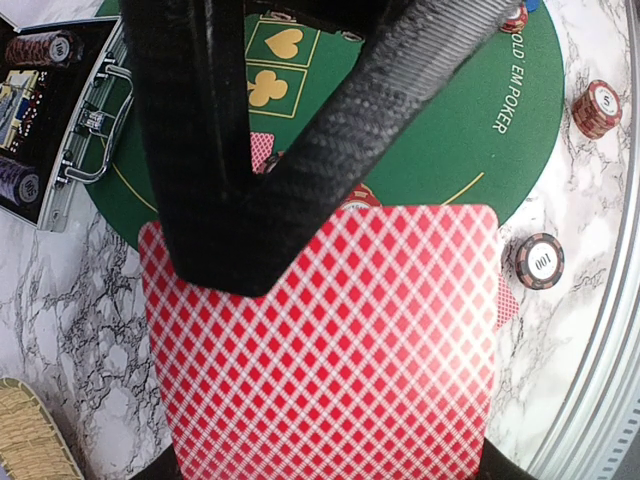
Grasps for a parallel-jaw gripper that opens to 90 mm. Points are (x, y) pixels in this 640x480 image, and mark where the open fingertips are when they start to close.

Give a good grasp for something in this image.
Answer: [[533, 302], [535, 219]]

